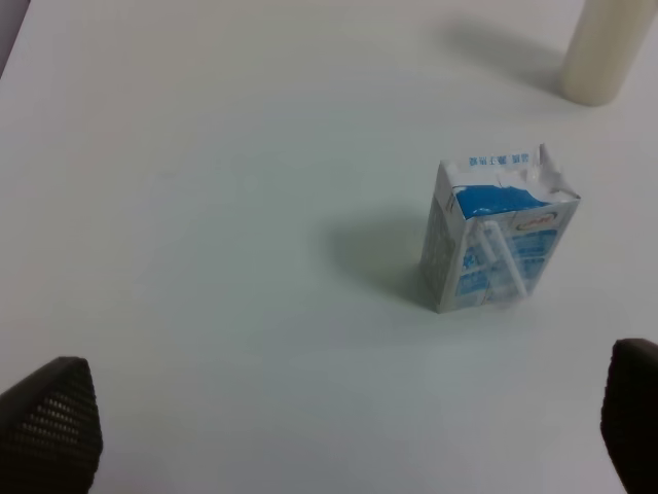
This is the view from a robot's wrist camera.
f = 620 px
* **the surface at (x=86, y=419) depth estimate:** 11.4cm.
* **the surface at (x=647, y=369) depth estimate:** 10.6cm.
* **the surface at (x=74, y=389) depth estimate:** 10.9cm.
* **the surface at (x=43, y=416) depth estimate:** 9.8cm.
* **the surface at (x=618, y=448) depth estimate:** 11.7cm.
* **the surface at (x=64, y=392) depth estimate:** 10.5cm.
